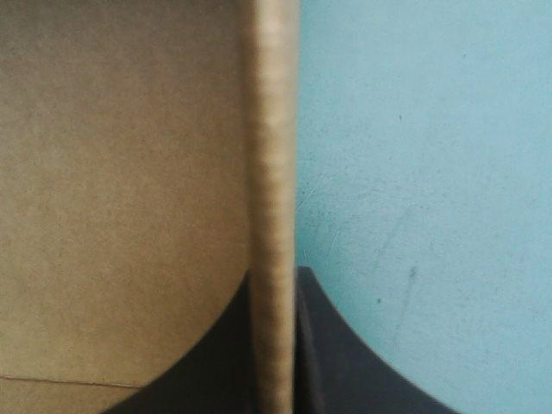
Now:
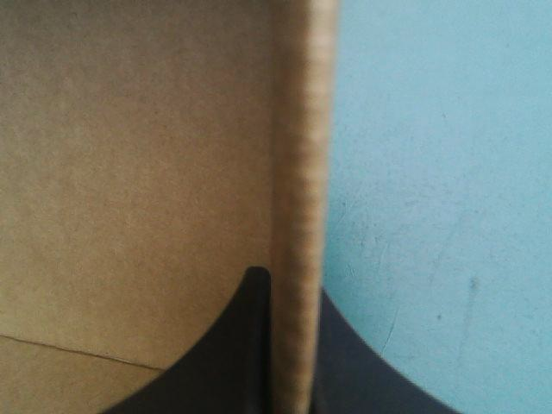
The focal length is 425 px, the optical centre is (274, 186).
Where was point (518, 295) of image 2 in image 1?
[453, 285]
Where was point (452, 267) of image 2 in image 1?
[395, 256]
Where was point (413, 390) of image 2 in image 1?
on the gripper
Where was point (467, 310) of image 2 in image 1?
[405, 296]
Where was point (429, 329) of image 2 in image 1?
[369, 311]
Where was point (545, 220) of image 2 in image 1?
[484, 218]
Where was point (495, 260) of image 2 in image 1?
[434, 252]
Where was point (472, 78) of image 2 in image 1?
[429, 84]
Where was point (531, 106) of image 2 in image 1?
[481, 113]
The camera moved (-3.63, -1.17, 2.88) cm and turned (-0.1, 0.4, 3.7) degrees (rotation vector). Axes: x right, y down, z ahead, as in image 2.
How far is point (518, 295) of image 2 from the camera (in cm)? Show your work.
Match in image 1: (453, 285)
Lens distortion: small
With the camera's turn undone = (453, 285) rotated by (0.1, -0.4, -3.7) degrees = (455, 272)
Shift in x = 455 - 518 = -63 px
Pixels from centre = 455 - 274 = 181 px
Depth = (focal length · move right - pixels from centre · move ahead) / shift = (425 · (-3.63) - 181 · 2.88) / (-63) = (-1542.75 - 521.28) / (-63) = -2064.03 / (-63) = 32.8 cm
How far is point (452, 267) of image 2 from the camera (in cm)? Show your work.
Match in image 1: (395, 256)
Lens distortion: small
With the camera's turn undone = (395, 256) rotated by (0.1, -0.4, -3.7) degrees = (396, 247)
Shift in x = 396 - 452 = -56 px
Pixels from centre = 396 - 274 = 122 px
Depth = (focal length · move right - pixels from centre · move ahead) / shift = (425 · (-3.63) - 122 · 2.88) / (-56) = (-1542.75 - 351.36) / (-56) = -1894.11 / (-56) = 33.8 cm
